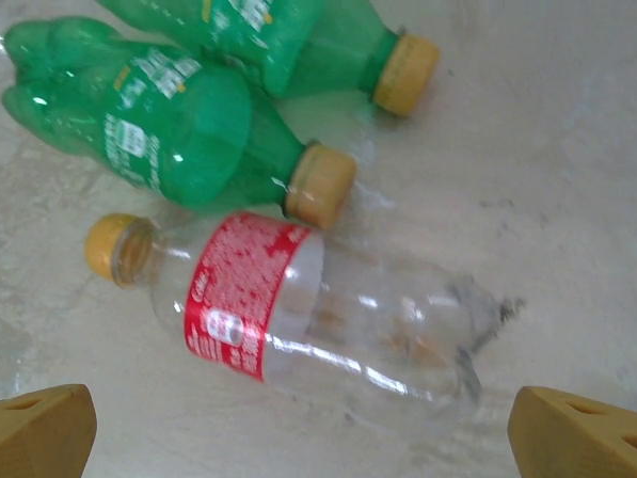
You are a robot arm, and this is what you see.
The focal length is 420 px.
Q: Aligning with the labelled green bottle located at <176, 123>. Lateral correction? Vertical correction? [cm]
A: 4.6 cm left / 4.6 cm up
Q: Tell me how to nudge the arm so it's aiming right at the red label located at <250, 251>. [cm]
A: 1.8 cm left / 0.9 cm up
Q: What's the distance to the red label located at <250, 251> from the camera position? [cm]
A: ~14.2 cm
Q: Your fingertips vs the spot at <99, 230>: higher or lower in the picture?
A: lower
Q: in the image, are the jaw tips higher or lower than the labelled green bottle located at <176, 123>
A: lower
